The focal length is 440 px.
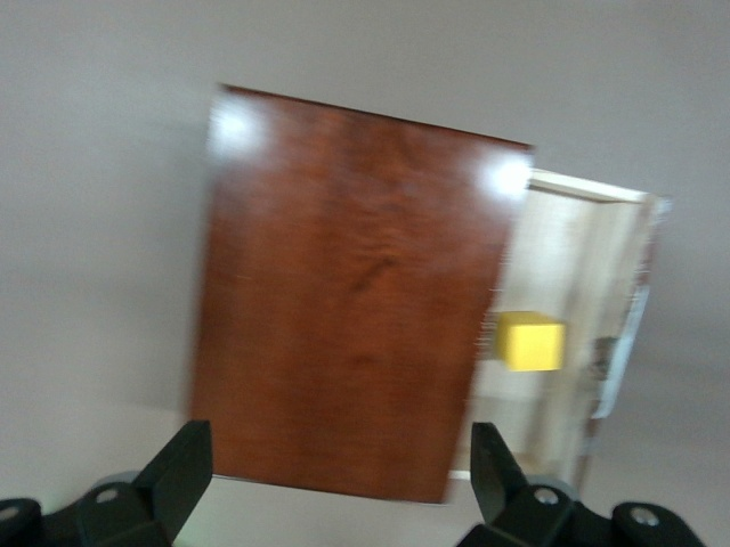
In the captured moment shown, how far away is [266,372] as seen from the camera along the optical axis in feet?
1.278

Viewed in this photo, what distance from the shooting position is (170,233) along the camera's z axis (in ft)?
1.883

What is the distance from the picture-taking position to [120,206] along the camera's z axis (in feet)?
1.855

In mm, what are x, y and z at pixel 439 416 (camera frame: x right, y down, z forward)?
(65, 127, 404)

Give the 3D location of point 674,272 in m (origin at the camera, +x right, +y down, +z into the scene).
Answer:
(0.424, -0.008, 0.607)

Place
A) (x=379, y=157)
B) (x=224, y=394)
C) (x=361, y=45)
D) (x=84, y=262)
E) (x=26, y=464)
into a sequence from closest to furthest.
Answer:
(x=379, y=157) → (x=224, y=394) → (x=361, y=45) → (x=84, y=262) → (x=26, y=464)

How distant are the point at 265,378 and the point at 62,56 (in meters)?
0.475

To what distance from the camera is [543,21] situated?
54.2 cm

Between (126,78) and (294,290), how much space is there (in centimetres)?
38.3

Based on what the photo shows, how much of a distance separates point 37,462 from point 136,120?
50.1 cm

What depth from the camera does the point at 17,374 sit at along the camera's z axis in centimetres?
60.1

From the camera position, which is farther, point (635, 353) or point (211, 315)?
point (635, 353)

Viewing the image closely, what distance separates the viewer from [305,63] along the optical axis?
1.778ft

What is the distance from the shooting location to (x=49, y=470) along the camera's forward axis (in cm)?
62.8

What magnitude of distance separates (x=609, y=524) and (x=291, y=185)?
316mm

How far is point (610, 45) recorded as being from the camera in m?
0.549

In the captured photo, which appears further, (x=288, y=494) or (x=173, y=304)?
(x=288, y=494)
